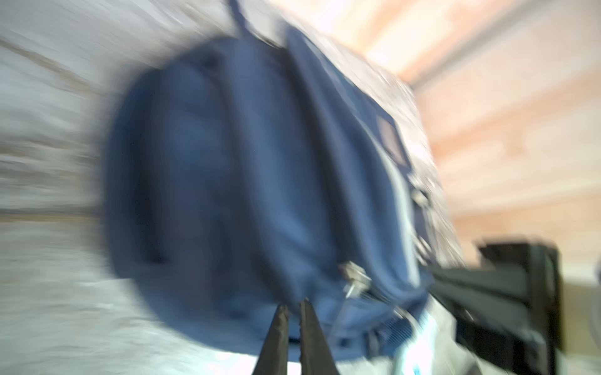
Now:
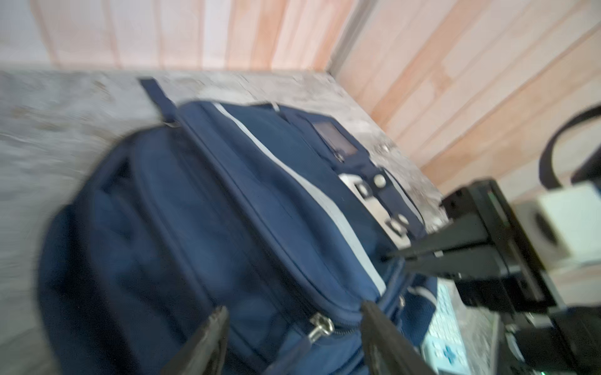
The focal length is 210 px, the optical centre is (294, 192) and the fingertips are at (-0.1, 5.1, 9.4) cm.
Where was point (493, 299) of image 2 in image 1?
[490, 350]
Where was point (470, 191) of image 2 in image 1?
[531, 249]
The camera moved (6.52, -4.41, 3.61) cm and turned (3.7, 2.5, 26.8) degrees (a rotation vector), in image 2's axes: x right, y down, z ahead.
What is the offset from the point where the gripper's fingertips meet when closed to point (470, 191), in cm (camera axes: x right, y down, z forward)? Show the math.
Match in image 1: (531, 249)
Lens distortion: small, but non-square pixels can throw off triangulation
Depth ≈ 17.9 cm
Right of the camera = (x − centre x) × depth ÷ focal length = (470 − 294) × 17.9 ÷ 210 = 15.0 cm
Down from the camera = (y − centre y) × depth ÷ focal length = (191 − 192) × 17.9 ÷ 210 = -0.1 cm
Offset = (right, down, depth) − fingertips = (15.0, -0.1, 17.9) − (-0.1, 5.1, 9.4) = (15.1, -5.2, 8.5) cm
Between the fingers? no
